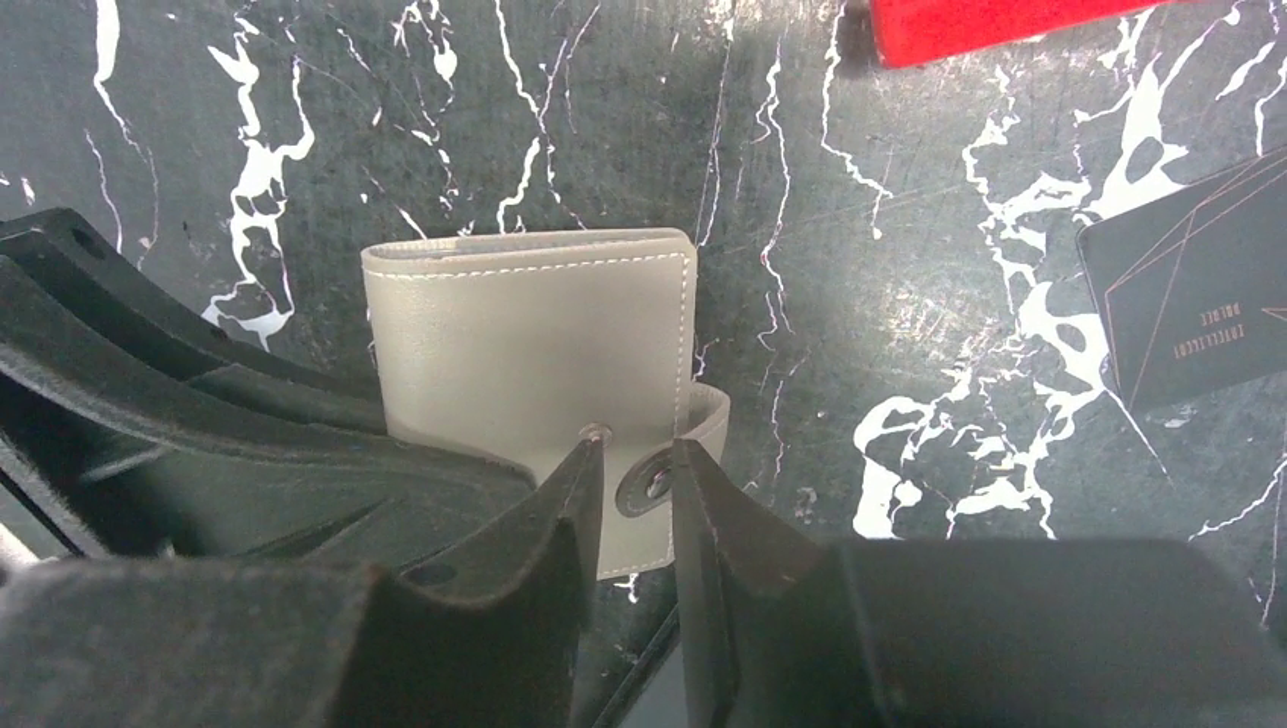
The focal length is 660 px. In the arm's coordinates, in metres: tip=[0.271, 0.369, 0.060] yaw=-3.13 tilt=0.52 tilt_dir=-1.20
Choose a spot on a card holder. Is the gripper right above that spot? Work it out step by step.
Card holder: at (533, 322)
Where the gripper would land: (655, 408)
Gap right in the picture ≈ -0.027 m
Gap up in the picture ≈ 0.027 m
Picture right, in the arm's axes = (cos(yaw), sin(yaw)) = (cos(-3.13), sin(-3.13)) = (-1.000, -0.012)
Picture up, in the arm's axes = (-sin(yaw), cos(yaw)) = (0.012, -1.000)
Move = gap right × picture right + gap up × picture up = -0.027 × (-1.000, -0.012) + 0.027 × (0.012, -1.000) = (0.027, -0.027) m
New position = tip + move = (0.271, 0.369) + (0.027, -0.027) = (0.298, 0.342) m
Length of the move = √(0.027² + (-0.027)²) = 0.038 m
Lined up (within 0.02 m)? 0.038 ≥ 0.02, so no
